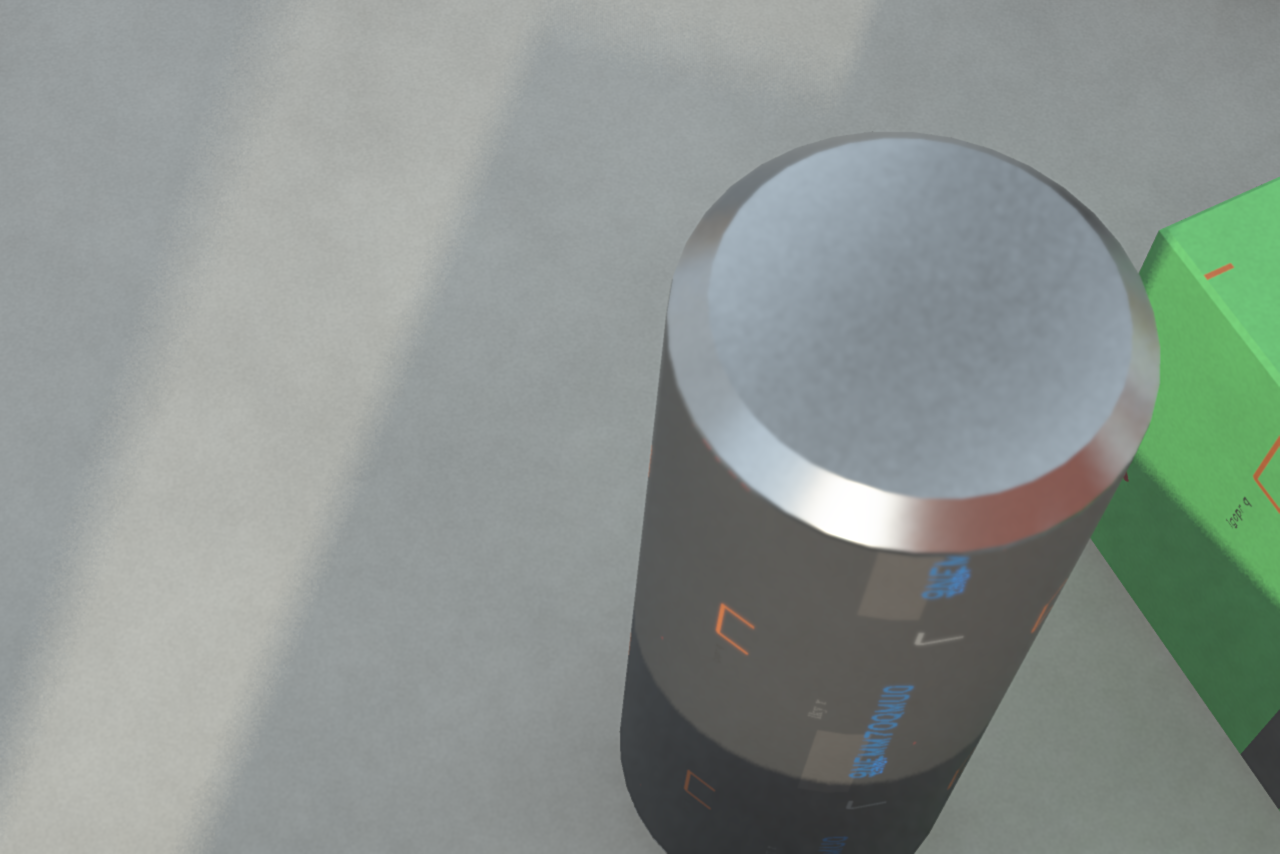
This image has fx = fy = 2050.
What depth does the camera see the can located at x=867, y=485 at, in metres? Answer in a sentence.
The estimated depth of the can located at x=867, y=485 from the camera is 0.206 m.

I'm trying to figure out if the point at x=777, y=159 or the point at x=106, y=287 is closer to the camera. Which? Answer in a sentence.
Looking at the point at x=777, y=159 and the point at x=106, y=287, what sits nearer the lens is the point at x=777, y=159.

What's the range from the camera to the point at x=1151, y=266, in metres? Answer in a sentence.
The camera's distance to the point at x=1151, y=266 comes out to 0.301 m.

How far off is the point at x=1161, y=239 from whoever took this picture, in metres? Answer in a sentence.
The point at x=1161, y=239 has a depth from the camera of 0.296 m.

